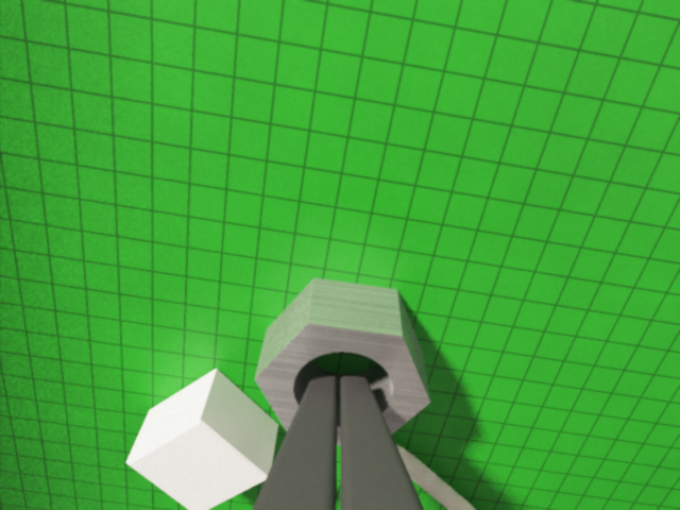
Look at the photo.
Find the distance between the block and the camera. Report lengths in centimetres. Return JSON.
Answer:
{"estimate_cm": 14.8}
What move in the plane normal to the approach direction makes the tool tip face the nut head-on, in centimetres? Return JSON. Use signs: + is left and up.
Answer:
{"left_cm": -0.1, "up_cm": 2.0}
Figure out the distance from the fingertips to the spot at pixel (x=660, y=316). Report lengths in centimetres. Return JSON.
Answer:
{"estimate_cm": 8.8}
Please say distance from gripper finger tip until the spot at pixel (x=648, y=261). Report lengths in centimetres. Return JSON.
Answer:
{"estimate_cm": 8.5}
